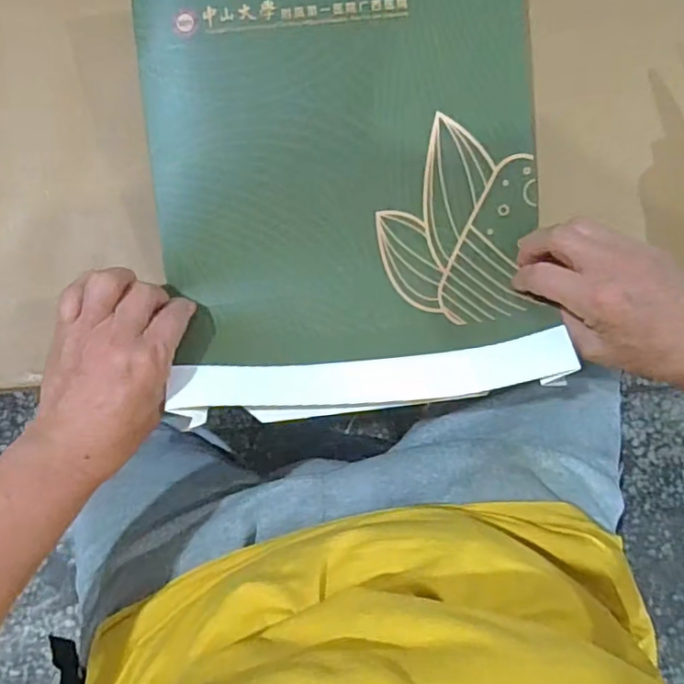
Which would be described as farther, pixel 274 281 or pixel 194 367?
pixel 274 281

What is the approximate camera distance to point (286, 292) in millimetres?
423

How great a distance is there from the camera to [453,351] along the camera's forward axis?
418 mm

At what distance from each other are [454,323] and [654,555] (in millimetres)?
939

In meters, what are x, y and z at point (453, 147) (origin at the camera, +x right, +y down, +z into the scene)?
(0.077, -0.136, 0.408)

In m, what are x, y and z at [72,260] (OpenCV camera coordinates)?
(-0.193, -0.059, 0.414)

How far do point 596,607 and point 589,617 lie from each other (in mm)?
20

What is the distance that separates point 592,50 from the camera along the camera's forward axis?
45.1 centimetres

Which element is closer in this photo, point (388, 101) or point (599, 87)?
point (388, 101)

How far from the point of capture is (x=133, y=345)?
0.343 metres

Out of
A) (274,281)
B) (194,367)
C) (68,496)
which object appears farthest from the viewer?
(274,281)

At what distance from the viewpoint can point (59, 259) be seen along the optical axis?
0.413 meters

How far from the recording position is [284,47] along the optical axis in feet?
1.275

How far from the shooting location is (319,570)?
351 mm

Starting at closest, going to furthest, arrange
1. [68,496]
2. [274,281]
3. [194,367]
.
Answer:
1. [68,496]
2. [194,367]
3. [274,281]

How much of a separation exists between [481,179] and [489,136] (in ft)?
0.099

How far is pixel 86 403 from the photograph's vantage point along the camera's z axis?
13.23 inches

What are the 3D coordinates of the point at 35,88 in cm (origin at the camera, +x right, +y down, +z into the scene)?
(-22.7, -18.7, 41.9)

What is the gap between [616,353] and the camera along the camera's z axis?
0.366 metres

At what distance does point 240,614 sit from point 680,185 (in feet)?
1.398

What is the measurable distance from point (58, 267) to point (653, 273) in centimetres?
39.2

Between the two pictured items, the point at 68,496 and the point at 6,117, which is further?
the point at 6,117

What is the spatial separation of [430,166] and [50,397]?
0.289m
